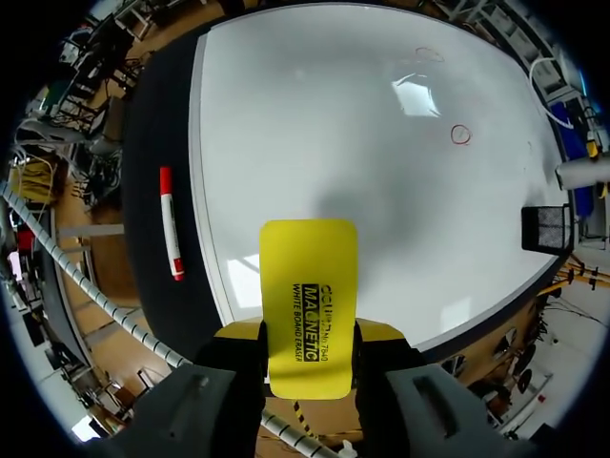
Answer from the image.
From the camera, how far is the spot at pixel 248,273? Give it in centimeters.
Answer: 20.2 cm
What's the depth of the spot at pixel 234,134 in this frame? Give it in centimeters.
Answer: 19.4 cm
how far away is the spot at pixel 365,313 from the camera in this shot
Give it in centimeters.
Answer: 20.2 cm
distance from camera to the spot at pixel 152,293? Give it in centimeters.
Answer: 21.4 cm
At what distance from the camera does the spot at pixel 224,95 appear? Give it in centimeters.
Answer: 19.1 cm
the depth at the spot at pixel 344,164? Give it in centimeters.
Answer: 19.4 cm
